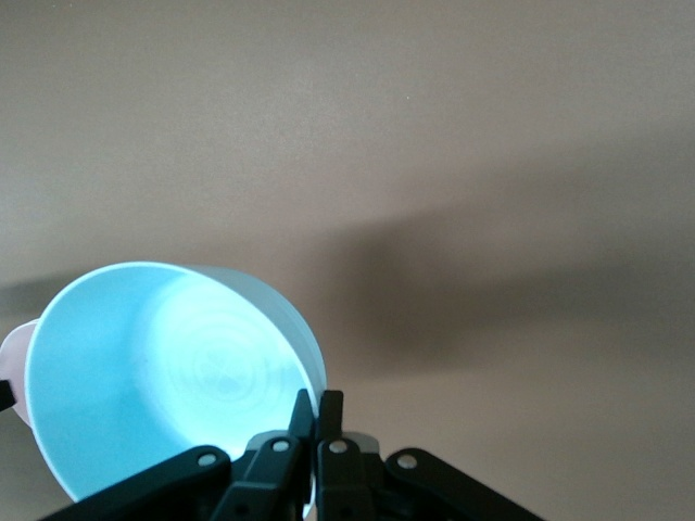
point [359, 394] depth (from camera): 35.2 cm
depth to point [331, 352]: 34.6 cm
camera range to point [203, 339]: 19.1 cm
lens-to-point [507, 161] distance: 28.3 cm
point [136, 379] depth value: 19.1 cm
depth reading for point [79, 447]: 16.6 cm
